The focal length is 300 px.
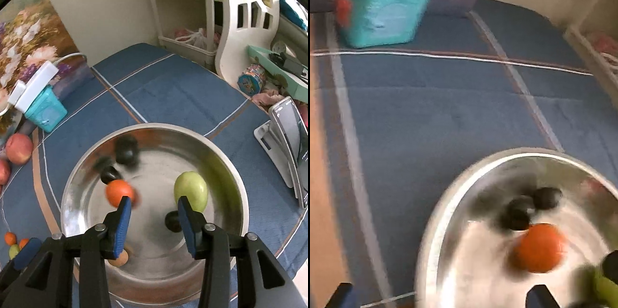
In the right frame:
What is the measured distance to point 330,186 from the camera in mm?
187

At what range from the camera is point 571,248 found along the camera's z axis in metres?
0.248

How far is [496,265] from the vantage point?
0.689 feet

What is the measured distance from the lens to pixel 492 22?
1.373 ft

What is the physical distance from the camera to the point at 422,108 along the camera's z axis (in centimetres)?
26.0

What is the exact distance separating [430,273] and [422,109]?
14.9cm

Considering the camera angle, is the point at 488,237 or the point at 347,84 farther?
the point at 347,84

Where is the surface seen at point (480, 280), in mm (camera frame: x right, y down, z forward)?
(13, 88, 199)

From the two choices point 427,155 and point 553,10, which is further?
point 553,10

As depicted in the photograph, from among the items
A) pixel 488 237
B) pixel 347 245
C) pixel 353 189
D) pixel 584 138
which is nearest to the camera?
pixel 347 245

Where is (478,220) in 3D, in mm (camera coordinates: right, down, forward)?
(11, 49, 218)

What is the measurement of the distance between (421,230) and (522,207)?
78mm

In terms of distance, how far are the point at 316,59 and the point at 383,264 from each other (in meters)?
0.195

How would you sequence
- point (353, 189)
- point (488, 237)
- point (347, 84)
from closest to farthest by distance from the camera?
1. point (353, 189)
2. point (488, 237)
3. point (347, 84)

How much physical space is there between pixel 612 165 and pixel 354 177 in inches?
11.70

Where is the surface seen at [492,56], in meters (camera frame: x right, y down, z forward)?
(0.036, -0.120, 0.358)

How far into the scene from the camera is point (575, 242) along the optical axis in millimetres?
253

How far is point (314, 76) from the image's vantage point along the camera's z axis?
9.23 inches

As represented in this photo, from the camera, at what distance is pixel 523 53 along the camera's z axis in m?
0.400

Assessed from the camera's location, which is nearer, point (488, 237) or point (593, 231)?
point (488, 237)

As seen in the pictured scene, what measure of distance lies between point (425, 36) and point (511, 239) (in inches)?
9.52

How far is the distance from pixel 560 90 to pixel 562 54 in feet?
0.369

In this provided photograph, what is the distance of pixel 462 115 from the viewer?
274mm
